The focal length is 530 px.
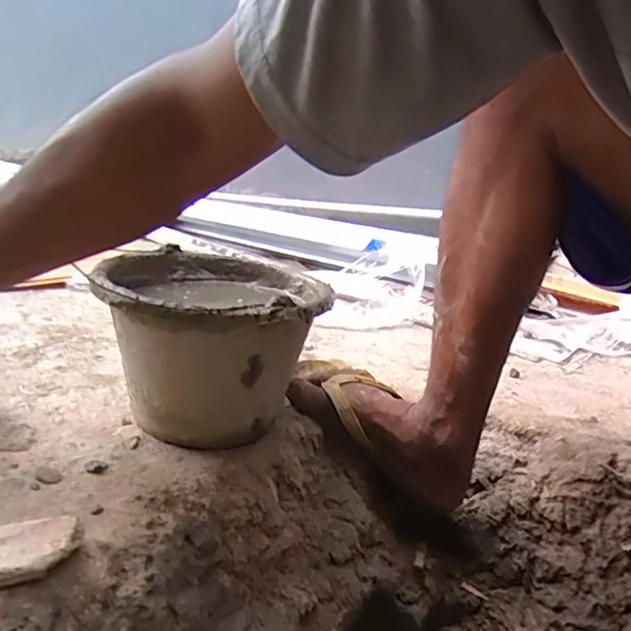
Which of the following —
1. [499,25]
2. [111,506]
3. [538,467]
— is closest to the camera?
[499,25]

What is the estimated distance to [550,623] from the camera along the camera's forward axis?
52.5cm

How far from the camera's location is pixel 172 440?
1.700 ft

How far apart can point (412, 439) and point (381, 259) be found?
0.576 metres

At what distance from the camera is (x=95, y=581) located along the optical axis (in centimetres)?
36.8

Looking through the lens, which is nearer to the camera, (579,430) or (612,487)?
(612,487)

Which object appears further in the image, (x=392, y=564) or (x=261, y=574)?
(x=392, y=564)

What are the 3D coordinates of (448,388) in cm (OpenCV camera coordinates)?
(13.7, 7.4, 54.8)

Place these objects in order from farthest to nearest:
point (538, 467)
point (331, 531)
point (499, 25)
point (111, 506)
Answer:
point (538, 467) → point (331, 531) → point (111, 506) → point (499, 25)

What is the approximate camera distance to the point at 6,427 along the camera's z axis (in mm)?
515

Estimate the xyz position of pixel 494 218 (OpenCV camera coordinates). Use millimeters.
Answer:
(164, -88, 489)

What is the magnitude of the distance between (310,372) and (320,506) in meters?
0.157

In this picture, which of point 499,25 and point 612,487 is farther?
point 612,487

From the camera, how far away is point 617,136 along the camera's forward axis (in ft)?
1.416

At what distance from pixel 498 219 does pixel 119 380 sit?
46.7cm

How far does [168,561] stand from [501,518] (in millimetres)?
383

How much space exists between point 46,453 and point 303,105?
1.305ft

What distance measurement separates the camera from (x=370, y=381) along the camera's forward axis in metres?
0.632

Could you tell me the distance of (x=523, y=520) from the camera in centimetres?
60.5

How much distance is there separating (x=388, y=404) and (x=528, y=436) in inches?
7.87

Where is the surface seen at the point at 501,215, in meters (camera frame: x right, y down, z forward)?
(0.168, -0.091, 0.484)

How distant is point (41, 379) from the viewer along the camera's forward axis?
62.2 cm

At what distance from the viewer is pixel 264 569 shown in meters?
0.492
